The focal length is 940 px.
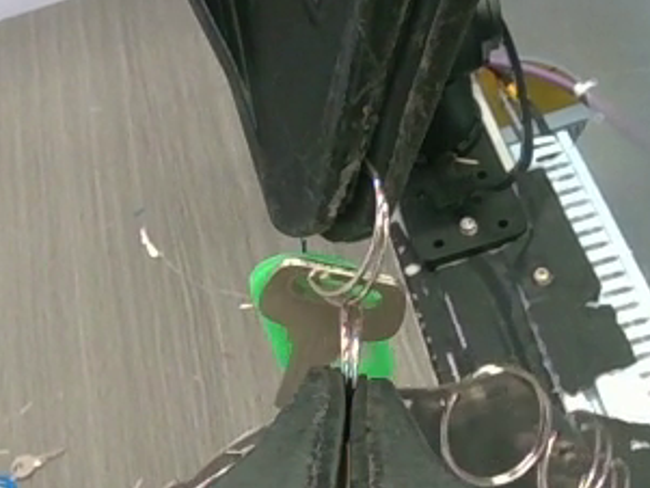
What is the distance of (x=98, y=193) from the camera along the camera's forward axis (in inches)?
25.79

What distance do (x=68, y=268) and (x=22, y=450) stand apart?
0.419 feet

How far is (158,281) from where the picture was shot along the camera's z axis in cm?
59.8

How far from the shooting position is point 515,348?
51.4 cm

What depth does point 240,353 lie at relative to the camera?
1.815ft

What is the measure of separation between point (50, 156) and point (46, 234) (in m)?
0.071

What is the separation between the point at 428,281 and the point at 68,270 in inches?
9.46

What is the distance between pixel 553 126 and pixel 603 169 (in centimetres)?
4.8

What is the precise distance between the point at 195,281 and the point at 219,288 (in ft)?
0.058

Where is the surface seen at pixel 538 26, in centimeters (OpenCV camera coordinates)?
(15.1, -15.2, 65.8)

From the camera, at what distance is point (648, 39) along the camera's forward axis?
627 millimetres

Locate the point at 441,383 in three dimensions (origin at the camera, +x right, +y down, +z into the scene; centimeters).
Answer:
(6.5, 7.7, 51.3)

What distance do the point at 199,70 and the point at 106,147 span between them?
0.092 meters

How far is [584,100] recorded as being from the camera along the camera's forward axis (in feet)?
1.994

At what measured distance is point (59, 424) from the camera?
21.72 inches

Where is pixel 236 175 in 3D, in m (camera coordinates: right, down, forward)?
(-0.059, -0.045, 0.636)

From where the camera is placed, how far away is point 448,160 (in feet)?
1.929

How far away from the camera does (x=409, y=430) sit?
0.112 meters
